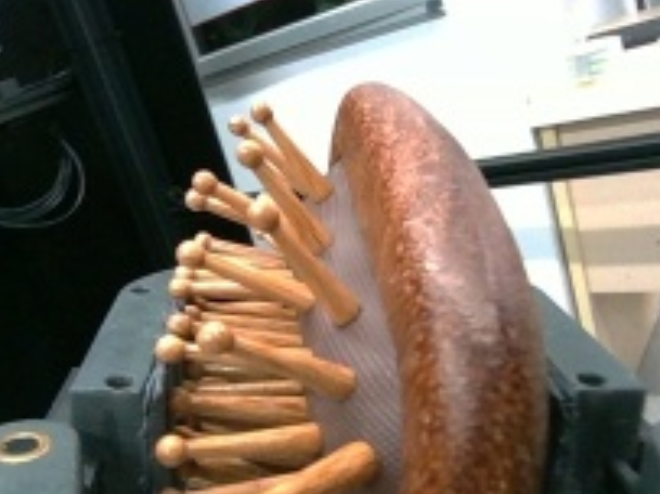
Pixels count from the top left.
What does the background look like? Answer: It looks like an indoor space with a white surface, a dark area on the left and some metal or black bars.
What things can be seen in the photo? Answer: Wooden pegs with round tips, a shiny brown rounded object, dark gripper parts, a coiled cable
Give the depth of the wooden pins at pixel 261,381 relative to the camera. Roughly is fine. Say it as you would aloud. Answer: Nine centimetres
Estimate the camera's range to point 164,141. Roughly is fine. Say it as you would aloud. Answer: One hundred forty-five centimetres
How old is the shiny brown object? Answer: The photo doesn't show how old it is.
Camera-wise, point 453,50 or point 580,368, which is closer? Answer: Point 580,368
how far is point 456,333 from point 323,401 in real life
Roughly is fine. Say it as you would aloud. Answer: Three centimetres
